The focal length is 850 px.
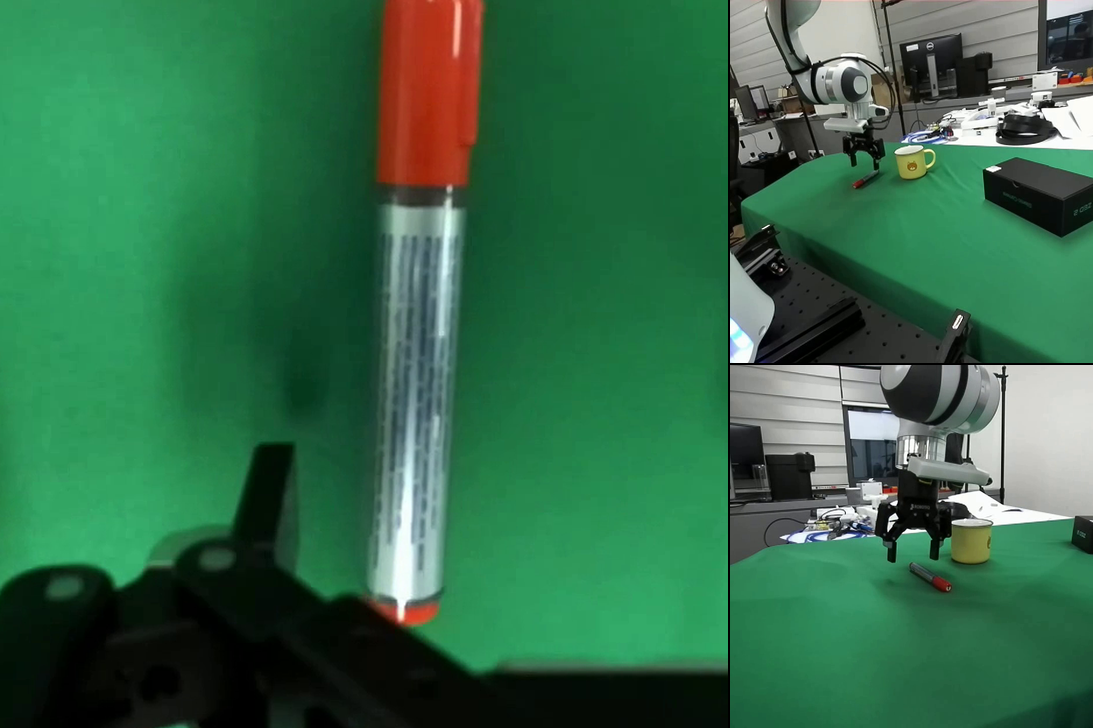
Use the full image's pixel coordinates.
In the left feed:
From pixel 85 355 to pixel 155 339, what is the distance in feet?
0.05

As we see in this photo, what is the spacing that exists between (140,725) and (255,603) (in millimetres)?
27

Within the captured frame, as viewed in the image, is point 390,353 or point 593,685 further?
point 390,353

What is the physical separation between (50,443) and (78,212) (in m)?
0.05

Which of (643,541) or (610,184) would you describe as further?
(643,541)

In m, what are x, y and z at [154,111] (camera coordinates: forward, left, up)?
(0.167, 0.041, 0.049)

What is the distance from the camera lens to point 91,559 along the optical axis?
0.19 meters

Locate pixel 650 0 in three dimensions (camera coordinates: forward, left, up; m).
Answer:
(0.174, -0.058, 0.074)

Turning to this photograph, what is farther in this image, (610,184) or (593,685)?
(610,184)

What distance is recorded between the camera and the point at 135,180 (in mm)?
170

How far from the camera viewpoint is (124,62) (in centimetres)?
16.4

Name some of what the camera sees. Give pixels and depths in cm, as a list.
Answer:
- marker (420, 338): 17.3 cm

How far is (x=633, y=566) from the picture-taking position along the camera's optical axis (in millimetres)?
210

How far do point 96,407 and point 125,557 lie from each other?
3.6 cm

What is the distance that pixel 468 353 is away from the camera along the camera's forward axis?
0.19m

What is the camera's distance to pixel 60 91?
16.4 cm

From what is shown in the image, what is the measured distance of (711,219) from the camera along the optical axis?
0.618 feet

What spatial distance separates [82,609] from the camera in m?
0.10
